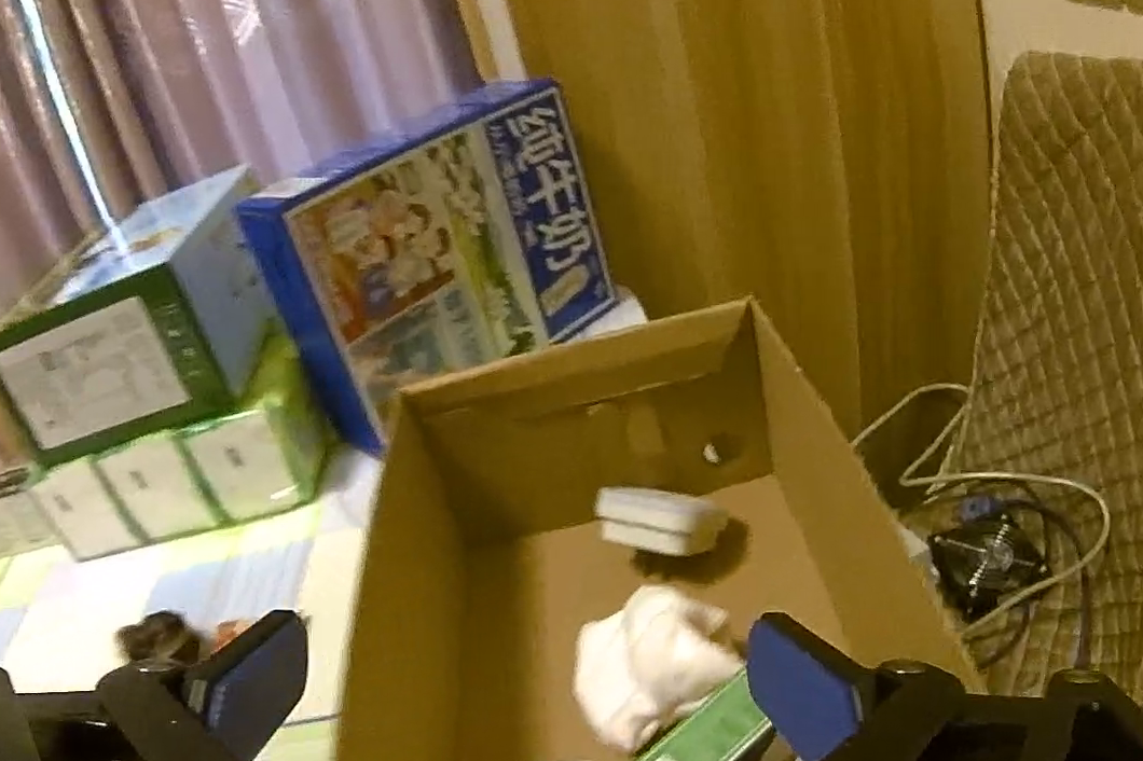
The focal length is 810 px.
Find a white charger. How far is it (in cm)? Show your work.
Pixel: (660, 521)
Opposite edges: (594, 513), (723, 534)
Span in pixels = sqrt((723 - 594)^2 + (534 - 513)^2) = 131 px
Actual span: about 7.6 cm
Depth = focal length * actual span / span in pixels = 810 * 7.6 / 131 = 47.0 cm
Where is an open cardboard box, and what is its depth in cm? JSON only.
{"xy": [412, 548], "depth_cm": 41.7}
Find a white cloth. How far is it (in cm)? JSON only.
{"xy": [649, 666], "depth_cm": 35.9}
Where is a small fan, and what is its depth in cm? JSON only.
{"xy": [989, 558], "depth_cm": 75.1}
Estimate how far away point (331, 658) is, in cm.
48.7
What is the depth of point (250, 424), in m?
0.588
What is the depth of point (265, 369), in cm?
63.7
